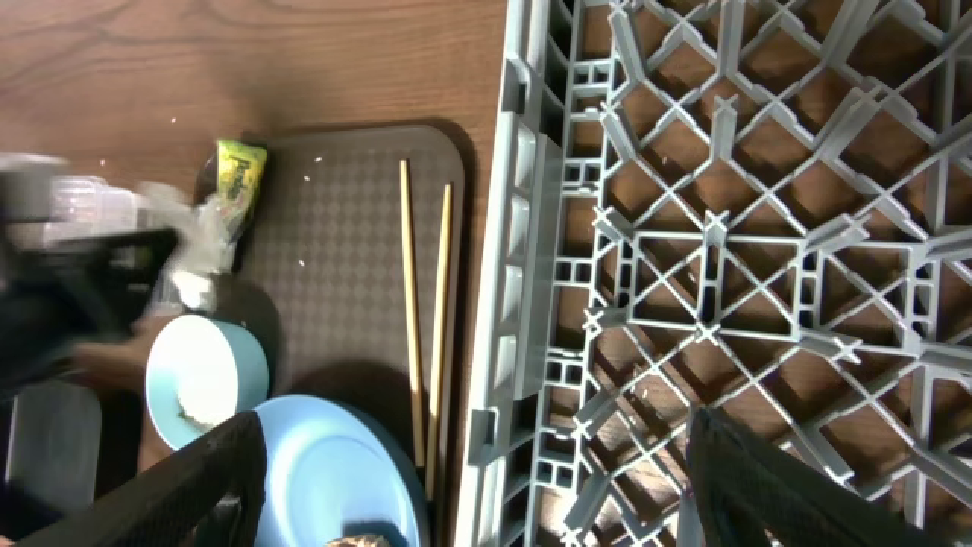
Is the chopstick at (447,196) leftward or rightward of the gripper?
Answer: left
How far from the camera would you say the light blue cup at (204,347) is, in cm? Leave out the unit.
Answer: 44.6
lateral delta fingertips to the light blue cup at (204,347)
(Unit: cm) Leave out the unit. Positive means right.
Answer: -25.4
Tell me the along-axis distance from the gripper's tips to the chopstick at (447,196). (Unit: cm) Leave out the unit.
Answer: 29.0
